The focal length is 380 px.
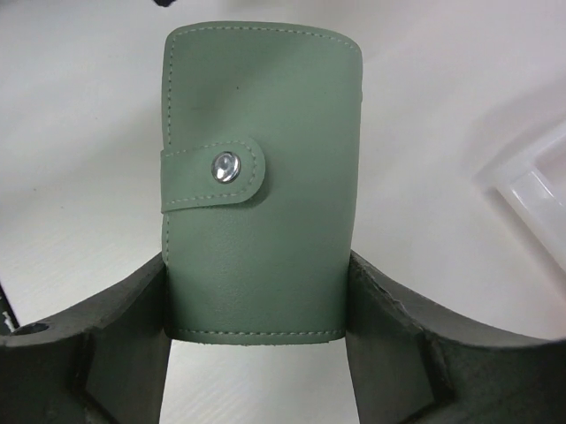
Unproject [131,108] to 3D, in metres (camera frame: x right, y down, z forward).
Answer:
(-0.142, -0.097, 0.349)

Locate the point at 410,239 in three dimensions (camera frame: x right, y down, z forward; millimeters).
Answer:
(101, 22, 309)

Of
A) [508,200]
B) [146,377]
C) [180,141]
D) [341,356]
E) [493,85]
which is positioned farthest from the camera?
[493,85]

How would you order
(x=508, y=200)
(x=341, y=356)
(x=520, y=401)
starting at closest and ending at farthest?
(x=520, y=401) < (x=341, y=356) < (x=508, y=200)

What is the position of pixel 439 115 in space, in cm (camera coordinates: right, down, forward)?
(14.4, -8.9, 35.8)

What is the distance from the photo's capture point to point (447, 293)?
0.29 m

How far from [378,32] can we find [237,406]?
1.214 feet

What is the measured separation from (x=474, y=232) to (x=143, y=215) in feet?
0.88

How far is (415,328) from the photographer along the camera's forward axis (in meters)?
0.08

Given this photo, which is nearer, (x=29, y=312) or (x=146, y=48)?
(x=29, y=312)

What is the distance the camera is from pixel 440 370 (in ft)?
0.21

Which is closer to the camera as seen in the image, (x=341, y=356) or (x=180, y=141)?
(x=180, y=141)

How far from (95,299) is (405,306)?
7.6 centimetres

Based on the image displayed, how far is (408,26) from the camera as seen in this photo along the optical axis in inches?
15.82

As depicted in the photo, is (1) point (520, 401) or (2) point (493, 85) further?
(2) point (493, 85)

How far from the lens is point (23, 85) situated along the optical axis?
0.36 m

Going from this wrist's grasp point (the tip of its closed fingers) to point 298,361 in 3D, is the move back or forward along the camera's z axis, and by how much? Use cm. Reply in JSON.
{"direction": "forward", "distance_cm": 12.0}

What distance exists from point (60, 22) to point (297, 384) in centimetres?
42.3

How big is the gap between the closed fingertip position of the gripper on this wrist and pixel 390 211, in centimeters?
19.5

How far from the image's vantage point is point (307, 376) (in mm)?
265

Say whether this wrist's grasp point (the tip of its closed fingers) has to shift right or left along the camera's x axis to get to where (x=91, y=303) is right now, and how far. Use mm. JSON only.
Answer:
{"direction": "left", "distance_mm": 37}

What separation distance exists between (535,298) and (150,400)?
29.4cm

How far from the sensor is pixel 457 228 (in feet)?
1.03

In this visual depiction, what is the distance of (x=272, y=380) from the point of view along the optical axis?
26.3cm

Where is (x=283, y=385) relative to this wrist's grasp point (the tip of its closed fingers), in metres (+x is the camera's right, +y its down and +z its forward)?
(0.010, 0.102, 0.113)

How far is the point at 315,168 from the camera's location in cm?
12.0

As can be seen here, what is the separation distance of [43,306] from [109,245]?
0.06 metres
